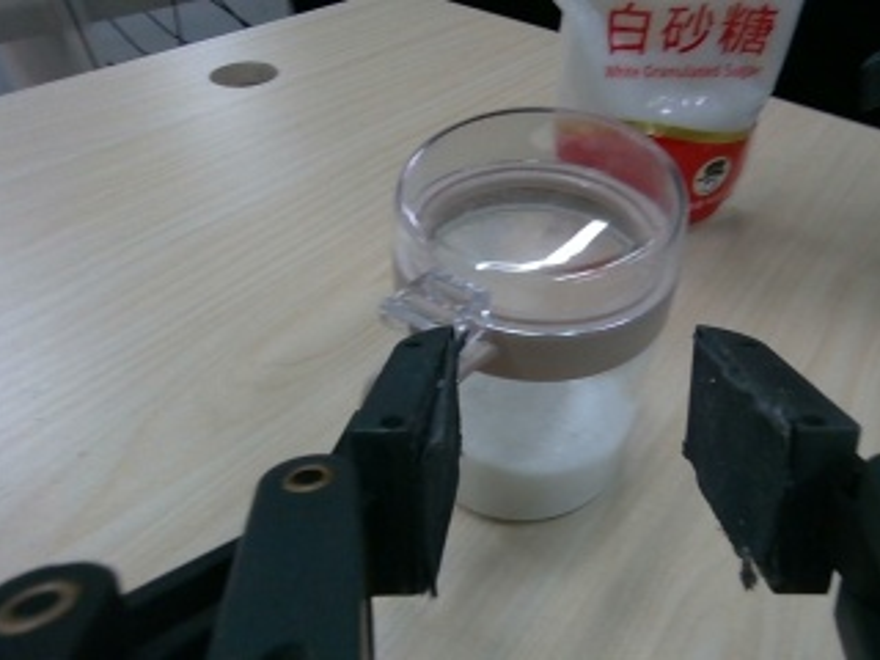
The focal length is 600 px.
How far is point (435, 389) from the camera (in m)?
0.087
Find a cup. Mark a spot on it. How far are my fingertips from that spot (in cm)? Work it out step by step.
Where the fingertips would meet: at (579, 370), depth ≈ 11.4 cm
Cup: at (587, 182), depth ≈ 18.2 cm
Forward = object depth − fingertip depth = 18.2 − 11.4 = 6.8 cm
Right of the fingertips ≈ 0.8 cm
Down from the fingertips ≈ -5.2 cm
Straight-line distance = √(forward² + right² + down²) = √(6.8² + 0.8² + (-5.2)²) = 8.6 cm
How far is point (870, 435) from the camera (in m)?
0.241
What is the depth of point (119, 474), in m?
0.212
